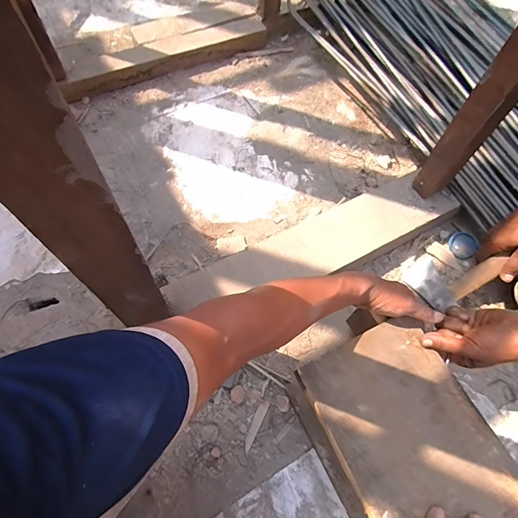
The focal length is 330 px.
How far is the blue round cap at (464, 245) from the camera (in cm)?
69.9
